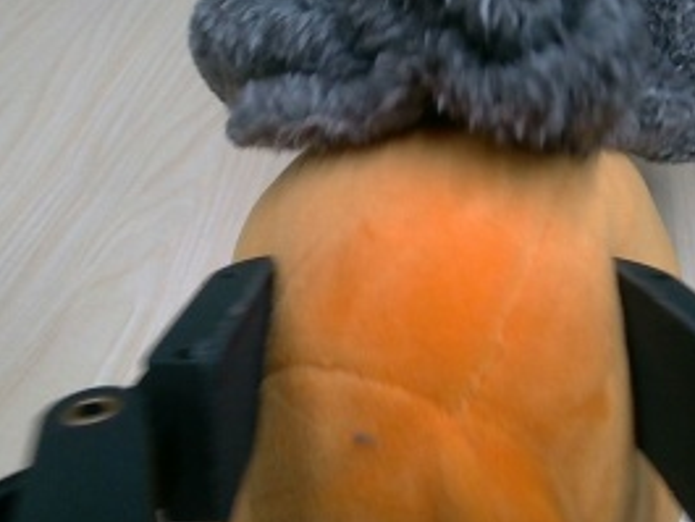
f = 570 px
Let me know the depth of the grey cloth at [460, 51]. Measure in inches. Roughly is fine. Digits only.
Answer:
4
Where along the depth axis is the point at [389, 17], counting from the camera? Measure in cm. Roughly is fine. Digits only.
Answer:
10
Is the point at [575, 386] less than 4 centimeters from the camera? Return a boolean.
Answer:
false
